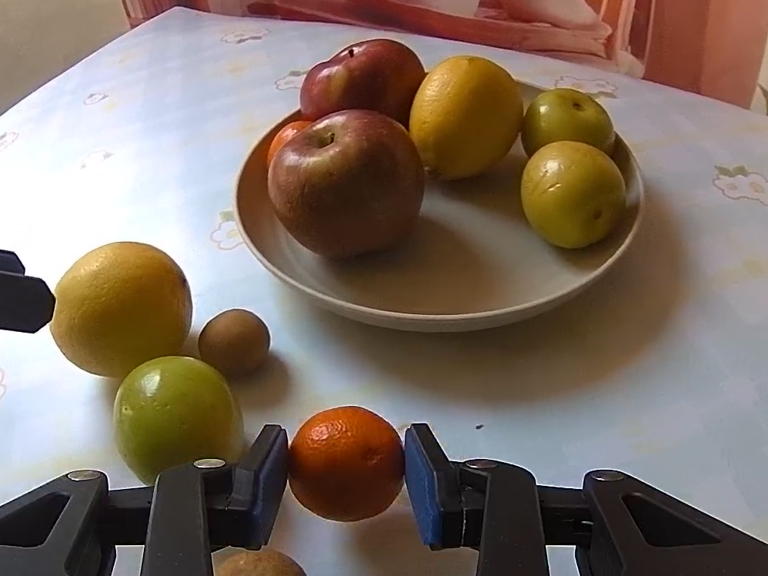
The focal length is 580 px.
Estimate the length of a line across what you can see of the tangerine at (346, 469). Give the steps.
Real size ≈ 3.0 cm
Edge pixels: (346, 406), (346, 522)
Size in pixels = 522 − 406 = 116 px
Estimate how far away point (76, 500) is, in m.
0.08
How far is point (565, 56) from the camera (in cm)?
48.7
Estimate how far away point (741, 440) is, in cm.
17.8
